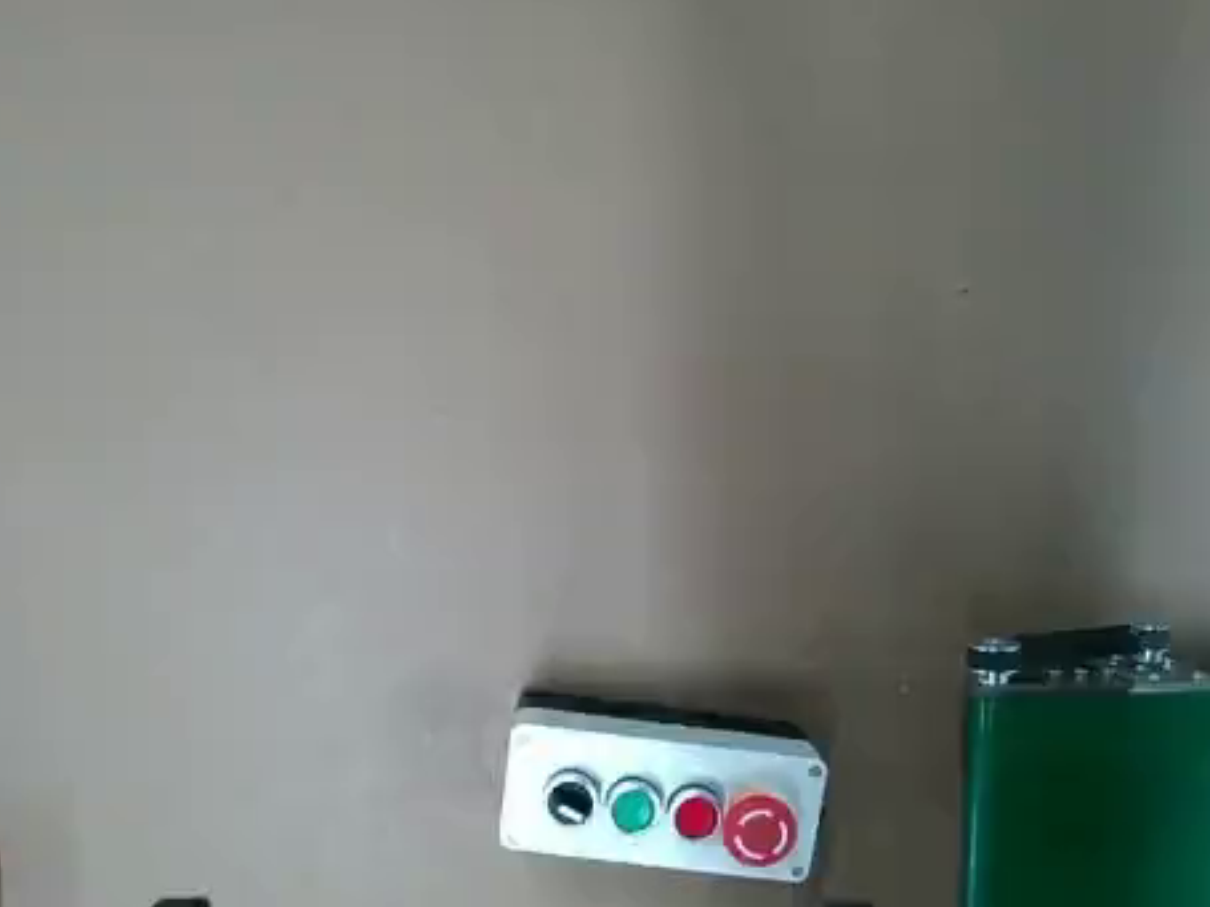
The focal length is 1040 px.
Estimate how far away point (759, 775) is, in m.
0.55
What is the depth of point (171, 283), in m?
0.57
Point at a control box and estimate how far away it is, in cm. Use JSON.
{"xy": [631, 783], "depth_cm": 54.5}
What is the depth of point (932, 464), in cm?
58.9
